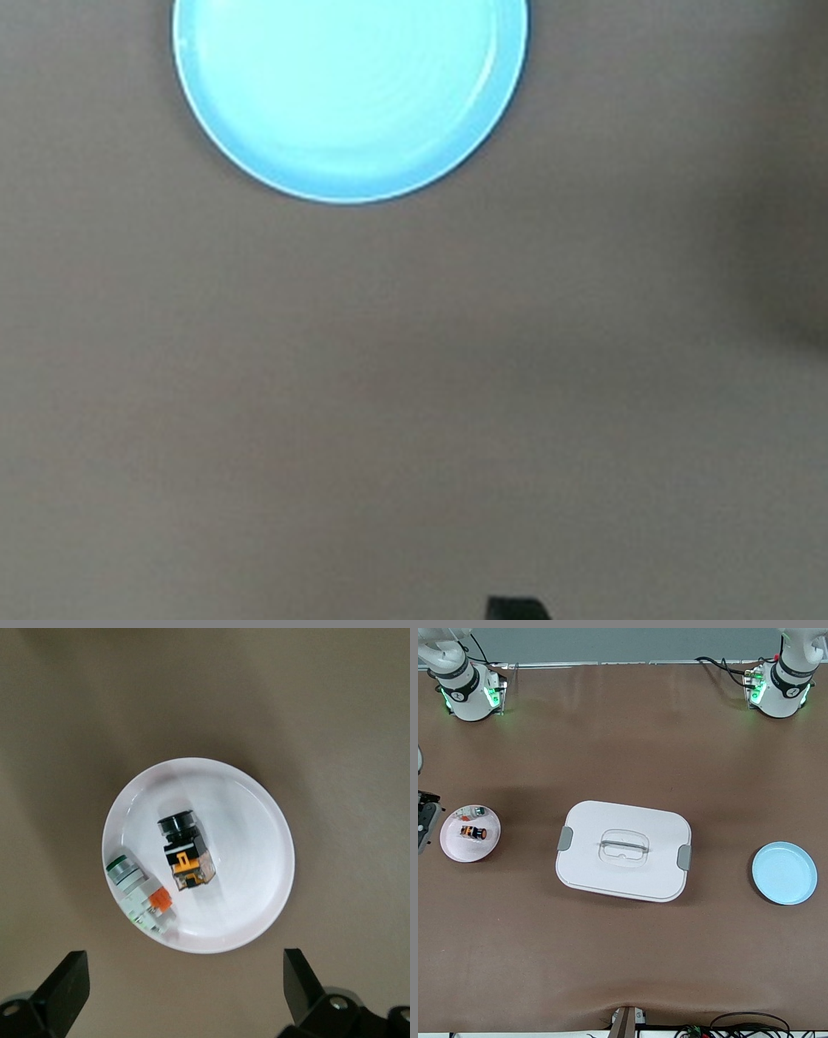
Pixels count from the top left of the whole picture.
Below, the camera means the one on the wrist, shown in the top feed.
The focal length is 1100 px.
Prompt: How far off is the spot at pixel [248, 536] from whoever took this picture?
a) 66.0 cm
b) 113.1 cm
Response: a

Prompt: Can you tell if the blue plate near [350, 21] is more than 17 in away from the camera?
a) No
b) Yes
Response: b

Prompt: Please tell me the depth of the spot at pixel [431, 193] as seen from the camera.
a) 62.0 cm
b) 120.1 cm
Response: a

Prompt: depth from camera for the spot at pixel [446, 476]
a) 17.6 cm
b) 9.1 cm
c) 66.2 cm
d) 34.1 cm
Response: c

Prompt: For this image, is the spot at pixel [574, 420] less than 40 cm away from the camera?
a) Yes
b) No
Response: b

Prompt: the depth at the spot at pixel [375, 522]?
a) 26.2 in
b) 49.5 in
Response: a

